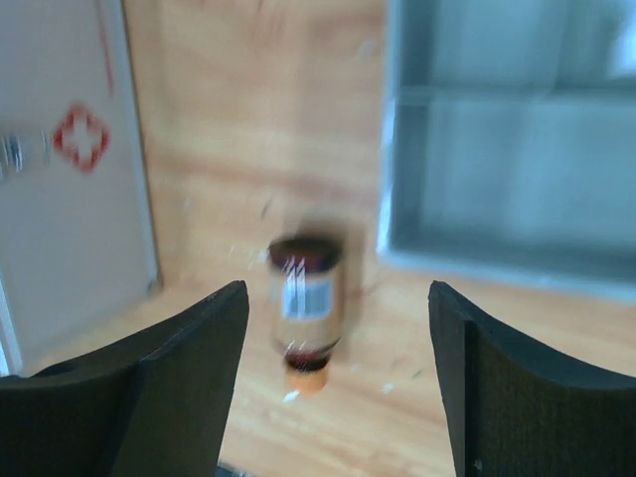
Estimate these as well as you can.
Is the brown bottle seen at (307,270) less than 20cm away from the gripper tips or not? Return a boolean. Answer: True
From the tips of the fingers, how far is it to the grey plastic tray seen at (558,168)? Answer in a sentence. Answer: It's 14.2cm.
